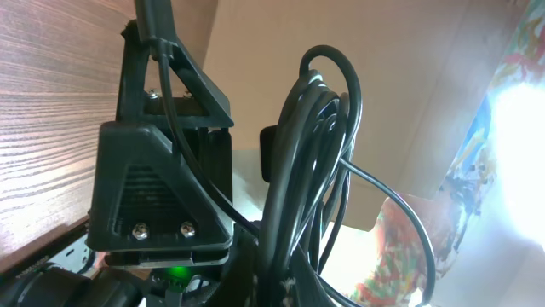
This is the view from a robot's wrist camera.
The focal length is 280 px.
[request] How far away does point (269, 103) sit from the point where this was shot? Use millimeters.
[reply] 812mm
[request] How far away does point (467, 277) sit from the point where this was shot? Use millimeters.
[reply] 2255mm
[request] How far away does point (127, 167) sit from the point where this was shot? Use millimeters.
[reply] 101mm
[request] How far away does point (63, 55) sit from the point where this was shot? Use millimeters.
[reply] 326mm
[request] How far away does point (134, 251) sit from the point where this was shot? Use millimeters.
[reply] 141mm
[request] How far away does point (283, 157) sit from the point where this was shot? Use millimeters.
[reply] 88mm
